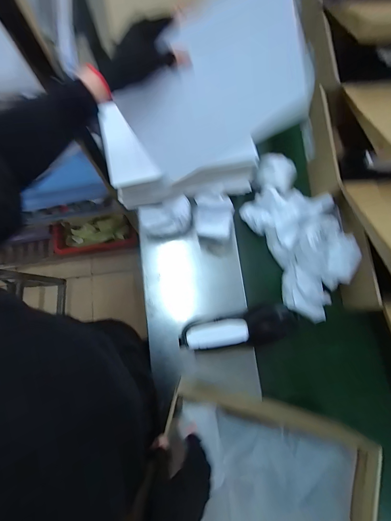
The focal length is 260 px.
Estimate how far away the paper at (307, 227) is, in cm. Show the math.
Edges: (260, 160), (330, 302)
Physical size ~ 35.4 cm
Size in the image = sqrt((330 - 260)**2 + (302 - 160)**2) = 158 px
Depth = focal length * physical size / size in the image = 260 * 35.4 / 158 = 58.3 cm
